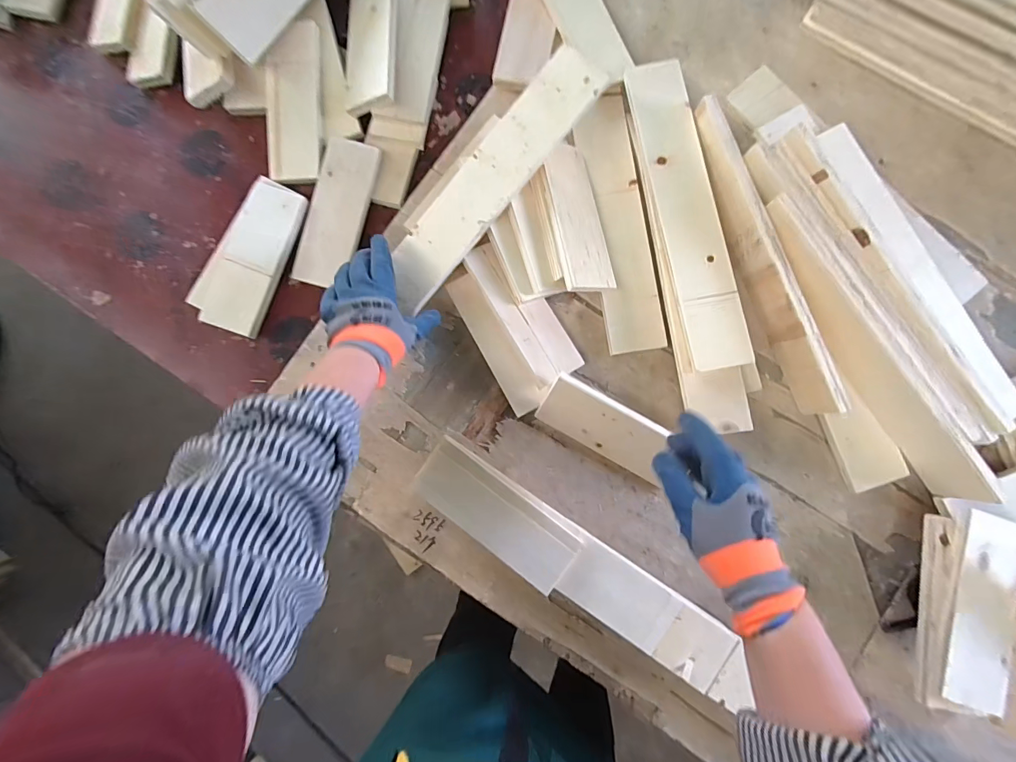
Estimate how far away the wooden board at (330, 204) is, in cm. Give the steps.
Endpoints: (358, 141), (315, 286)
Real size ≈ 20.3 cm
Size in the image = √((358 − 315)² + (286 − 141)²) = 151 px
Focal length ≈ 430 px
Depth = focal length × real size ÷ size in the image = 430 × 20.3 ÷ 151 = 57.8 cm
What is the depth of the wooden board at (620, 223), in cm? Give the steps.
Endpoints: (594, 104), (640, 351)
Real size ≈ 33.3 cm
Size in the image = √((640 − 594)² + (351 − 104)²) = 251 px
Depth = focal length × real size ÷ size in the image = 430 × 33.3 ÷ 251 = 57.0 cm
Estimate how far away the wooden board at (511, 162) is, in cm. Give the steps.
Endpoints: (585, 60), (396, 288)
Real size ≈ 35.9 cm
Size in the image = √((585 − 396)² + (288 − 60)²) = 296 px
Depth = focal length × real size ÷ size in the image = 430 × 35.9 ÷ 296 = 52.2 cm
